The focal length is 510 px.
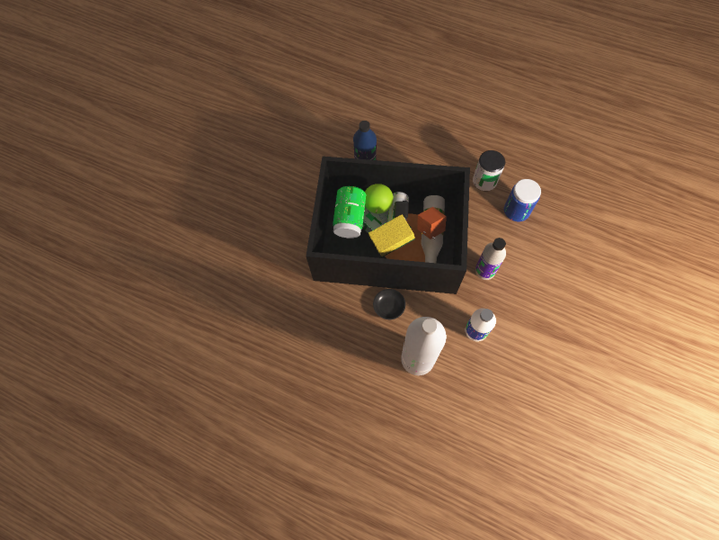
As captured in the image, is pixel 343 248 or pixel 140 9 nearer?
pixel 343 248

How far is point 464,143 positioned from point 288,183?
561 mm

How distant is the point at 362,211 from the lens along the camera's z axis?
134.1 centimetres

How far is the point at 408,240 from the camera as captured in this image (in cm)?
133.1

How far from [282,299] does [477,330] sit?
53.3 centimetres

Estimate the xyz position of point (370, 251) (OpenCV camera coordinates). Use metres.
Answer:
(0.032, -0.053, 1.463)

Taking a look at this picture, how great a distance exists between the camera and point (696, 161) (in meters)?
1.55

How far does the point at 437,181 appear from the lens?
1.42m

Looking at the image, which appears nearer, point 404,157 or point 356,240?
point 356,240

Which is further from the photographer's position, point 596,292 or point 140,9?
point 140,9

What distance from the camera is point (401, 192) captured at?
1.43 meters

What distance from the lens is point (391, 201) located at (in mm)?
1386

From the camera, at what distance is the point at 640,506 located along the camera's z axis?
1.20 m

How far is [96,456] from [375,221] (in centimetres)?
93.3

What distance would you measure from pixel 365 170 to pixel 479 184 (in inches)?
13.88

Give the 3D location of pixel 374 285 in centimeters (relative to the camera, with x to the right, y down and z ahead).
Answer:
(4.1, 4.4, 141.9)

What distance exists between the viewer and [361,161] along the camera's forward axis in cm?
138.2

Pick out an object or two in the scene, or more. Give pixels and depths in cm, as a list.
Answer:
- bowl (389,304): 139.9 cm
- jar (349,211): 131.5 cm
- block (431,222): 132.7 cm
- bottle (365,142): 143.1 cm
